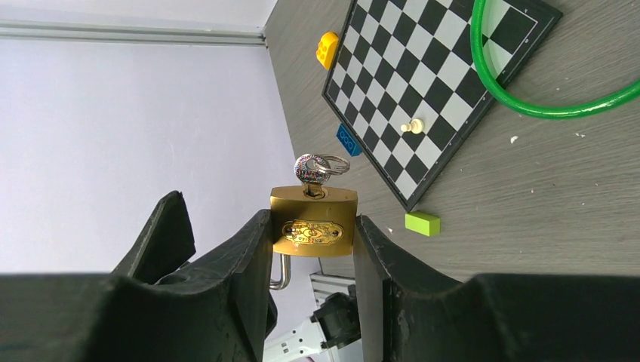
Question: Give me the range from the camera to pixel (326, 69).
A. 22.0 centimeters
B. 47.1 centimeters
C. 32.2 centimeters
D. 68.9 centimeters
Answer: D.

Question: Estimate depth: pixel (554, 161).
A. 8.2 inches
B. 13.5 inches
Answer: B.

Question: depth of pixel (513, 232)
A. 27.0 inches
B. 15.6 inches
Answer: B.

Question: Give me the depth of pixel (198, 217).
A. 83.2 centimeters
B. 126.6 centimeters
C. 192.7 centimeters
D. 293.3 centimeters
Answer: A.

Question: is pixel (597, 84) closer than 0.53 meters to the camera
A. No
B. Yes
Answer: B.

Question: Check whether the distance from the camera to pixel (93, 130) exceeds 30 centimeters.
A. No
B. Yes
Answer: B.

